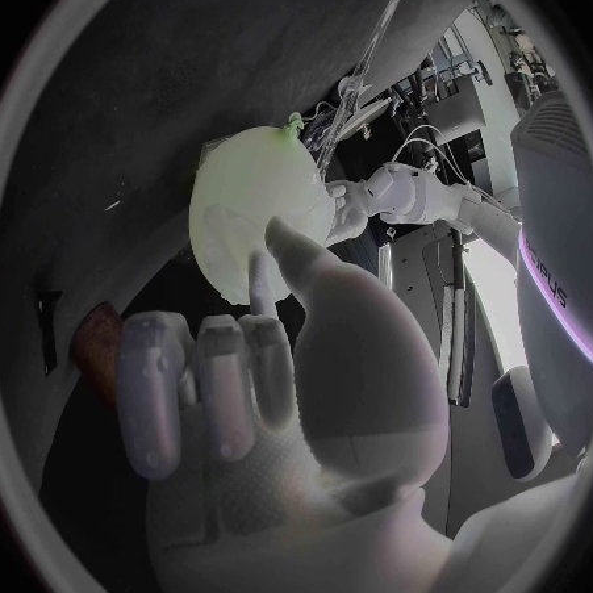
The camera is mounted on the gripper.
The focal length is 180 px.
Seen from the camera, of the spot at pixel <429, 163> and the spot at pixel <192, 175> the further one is the spot at pixel <429, 163>.
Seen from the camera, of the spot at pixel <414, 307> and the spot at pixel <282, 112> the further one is the spot at pixel <414, 307>.
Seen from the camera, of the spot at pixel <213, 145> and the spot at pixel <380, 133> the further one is the spot at pixel <380, 133>.
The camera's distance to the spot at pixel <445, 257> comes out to 1.60 meters.
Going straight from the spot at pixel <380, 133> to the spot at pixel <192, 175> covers 2.57 meters.
